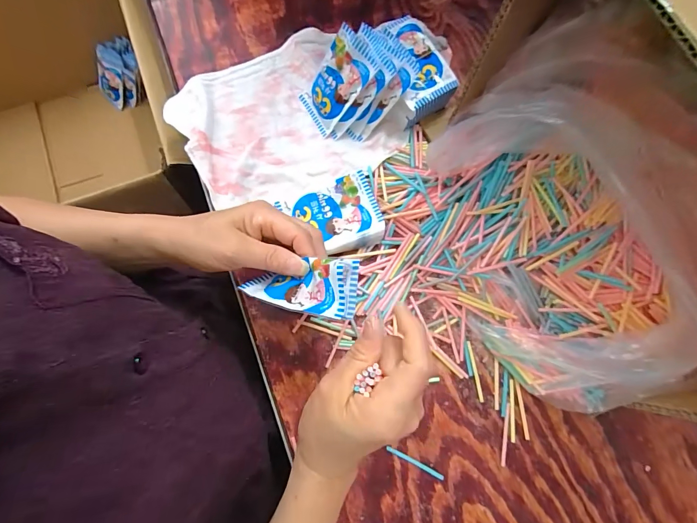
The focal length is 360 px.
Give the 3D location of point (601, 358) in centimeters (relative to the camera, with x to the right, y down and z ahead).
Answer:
(23.3, 8.9, 33.0)

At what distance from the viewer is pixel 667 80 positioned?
0.287 meters

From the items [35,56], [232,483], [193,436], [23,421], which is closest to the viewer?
[23,421]

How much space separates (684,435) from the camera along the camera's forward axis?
371 mm

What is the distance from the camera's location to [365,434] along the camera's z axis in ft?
0.713

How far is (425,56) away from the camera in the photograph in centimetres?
40.0

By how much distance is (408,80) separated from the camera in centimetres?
38.1

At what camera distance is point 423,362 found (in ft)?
0.689

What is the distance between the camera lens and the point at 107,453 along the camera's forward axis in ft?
0.647

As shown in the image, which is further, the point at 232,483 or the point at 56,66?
the point at 56,66

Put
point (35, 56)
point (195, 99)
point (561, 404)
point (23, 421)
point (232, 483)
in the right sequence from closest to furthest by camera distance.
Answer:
point (23, 421), point (232, 483), point (561, 404), point (195, 99), point (35, 56)

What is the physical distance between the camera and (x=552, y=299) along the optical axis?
1.223 feet

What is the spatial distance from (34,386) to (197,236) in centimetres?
13.8

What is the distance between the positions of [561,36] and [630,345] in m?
0.284

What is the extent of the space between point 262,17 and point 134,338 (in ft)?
1.419

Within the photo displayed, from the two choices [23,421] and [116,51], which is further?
[116,51]

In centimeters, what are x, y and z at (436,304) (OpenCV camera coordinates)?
(9.6, 4.7, 39.1)

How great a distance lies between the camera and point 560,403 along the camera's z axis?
1.155 ft

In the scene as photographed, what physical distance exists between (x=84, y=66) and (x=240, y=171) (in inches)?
22.24

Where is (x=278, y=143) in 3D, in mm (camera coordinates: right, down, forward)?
(-84, -141, 428)

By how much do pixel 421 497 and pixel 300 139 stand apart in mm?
409

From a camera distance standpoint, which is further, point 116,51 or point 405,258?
point 116,51

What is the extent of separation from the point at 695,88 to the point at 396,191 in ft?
0.856
